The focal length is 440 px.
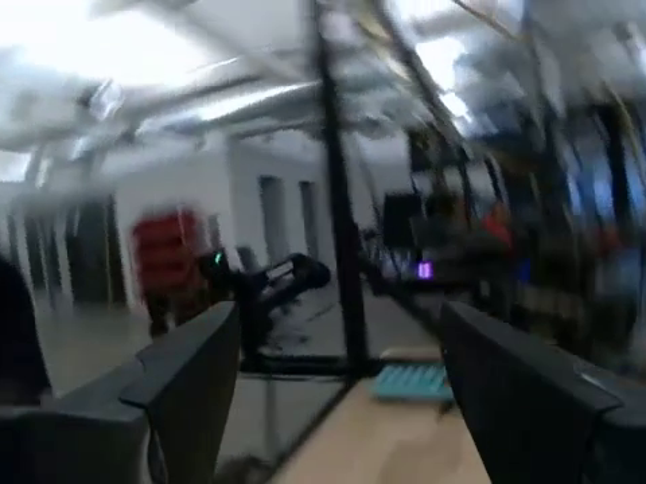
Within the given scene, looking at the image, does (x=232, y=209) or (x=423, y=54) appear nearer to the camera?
(x=423, y=54)

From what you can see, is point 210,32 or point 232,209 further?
point 232,209

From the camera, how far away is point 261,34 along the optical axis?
121.19 inches

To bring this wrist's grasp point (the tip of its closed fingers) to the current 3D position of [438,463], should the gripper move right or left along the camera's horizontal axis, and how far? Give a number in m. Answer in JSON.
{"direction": "right", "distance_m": 0.126}

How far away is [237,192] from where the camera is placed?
370.4 centimetres

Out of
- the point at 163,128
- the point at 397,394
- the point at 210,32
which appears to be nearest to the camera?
the point at 397,394

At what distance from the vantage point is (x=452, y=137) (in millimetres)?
2834

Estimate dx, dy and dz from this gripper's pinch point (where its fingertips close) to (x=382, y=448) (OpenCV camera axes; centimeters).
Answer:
(7.0, 23.8, 43.5)

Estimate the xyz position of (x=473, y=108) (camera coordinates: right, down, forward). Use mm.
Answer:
(936, -840, 2785)

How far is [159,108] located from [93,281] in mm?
1528

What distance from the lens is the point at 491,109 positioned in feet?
8.95

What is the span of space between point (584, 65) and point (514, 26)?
453 millimetres

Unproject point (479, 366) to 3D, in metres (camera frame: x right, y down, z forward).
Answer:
(0.030, 0.024, 0.086)

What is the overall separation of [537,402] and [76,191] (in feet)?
13.17

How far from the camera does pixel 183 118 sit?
357.5cm

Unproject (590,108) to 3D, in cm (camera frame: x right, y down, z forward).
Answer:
(147.3, -74.1, 248.2)

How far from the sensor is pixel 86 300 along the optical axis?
3.48 meters

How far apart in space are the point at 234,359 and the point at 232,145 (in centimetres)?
377.8

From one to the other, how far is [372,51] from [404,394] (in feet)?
8.59

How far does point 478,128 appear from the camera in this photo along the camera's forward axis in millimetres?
2773

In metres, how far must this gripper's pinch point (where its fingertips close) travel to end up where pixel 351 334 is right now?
0.72

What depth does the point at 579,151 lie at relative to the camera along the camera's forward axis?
2.46m

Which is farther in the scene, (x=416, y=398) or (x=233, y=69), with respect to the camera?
(x=233, y=69)

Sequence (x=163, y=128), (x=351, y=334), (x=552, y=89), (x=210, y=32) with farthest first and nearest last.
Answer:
(x=163, y=128)
(x=210, y=32)
(x=552, y=89)
(x=351, y=334)

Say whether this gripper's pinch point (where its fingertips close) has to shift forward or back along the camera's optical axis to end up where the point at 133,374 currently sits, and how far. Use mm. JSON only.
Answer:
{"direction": "back", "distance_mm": 44}

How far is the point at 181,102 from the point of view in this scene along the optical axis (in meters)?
3.45

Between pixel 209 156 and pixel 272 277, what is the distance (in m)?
3.02
